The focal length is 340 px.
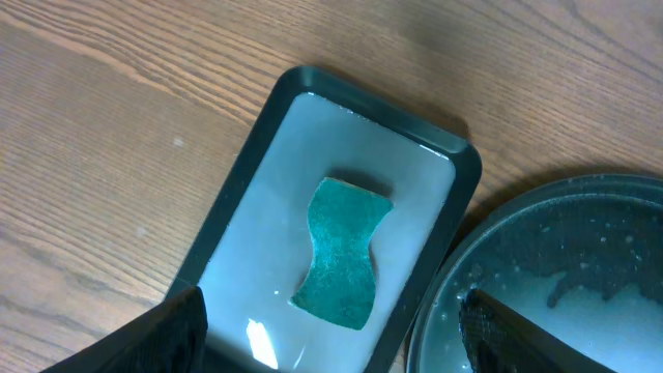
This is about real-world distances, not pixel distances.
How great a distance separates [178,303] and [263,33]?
0.306m

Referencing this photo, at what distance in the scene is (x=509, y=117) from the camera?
1.039 ft

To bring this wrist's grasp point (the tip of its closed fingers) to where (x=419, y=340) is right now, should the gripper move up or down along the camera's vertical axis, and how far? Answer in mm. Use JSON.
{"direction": "down", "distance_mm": 102}

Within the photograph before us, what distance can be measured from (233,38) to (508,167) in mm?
291

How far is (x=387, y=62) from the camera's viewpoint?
0.324 metres

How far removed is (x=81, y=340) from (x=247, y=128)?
0.815ft

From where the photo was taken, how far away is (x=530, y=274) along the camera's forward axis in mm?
301

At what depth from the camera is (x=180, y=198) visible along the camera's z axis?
317 millimetres

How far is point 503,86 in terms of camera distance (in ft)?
1.048

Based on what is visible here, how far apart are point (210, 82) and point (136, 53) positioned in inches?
3.24

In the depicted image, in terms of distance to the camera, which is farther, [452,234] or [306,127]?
[306,127]

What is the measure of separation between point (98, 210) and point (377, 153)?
0.270 m

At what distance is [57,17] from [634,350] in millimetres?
629

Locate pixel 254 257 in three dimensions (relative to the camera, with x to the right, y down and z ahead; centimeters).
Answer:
(-7.3, 6.5, 30.9)

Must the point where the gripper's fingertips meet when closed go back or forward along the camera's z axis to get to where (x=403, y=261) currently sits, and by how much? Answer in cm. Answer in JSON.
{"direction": "forward", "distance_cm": 21.1}

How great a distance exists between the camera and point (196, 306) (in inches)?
3.45

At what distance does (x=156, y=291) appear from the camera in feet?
1.017

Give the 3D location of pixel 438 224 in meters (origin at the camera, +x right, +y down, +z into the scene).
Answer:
(0.095, 0.034, 0.305)

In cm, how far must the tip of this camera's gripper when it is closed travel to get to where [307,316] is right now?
22.7

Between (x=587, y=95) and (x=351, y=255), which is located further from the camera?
(x=587, y=95)

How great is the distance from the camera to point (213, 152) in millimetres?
320

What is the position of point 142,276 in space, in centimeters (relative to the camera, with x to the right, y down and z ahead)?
(-17.8, 8.3, 31.1)

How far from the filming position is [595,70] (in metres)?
0.319

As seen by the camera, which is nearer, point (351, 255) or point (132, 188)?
point (351, 255)

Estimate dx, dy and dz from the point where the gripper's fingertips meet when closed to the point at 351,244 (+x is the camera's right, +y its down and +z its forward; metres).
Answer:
(0.016, 0.014, 0.183)
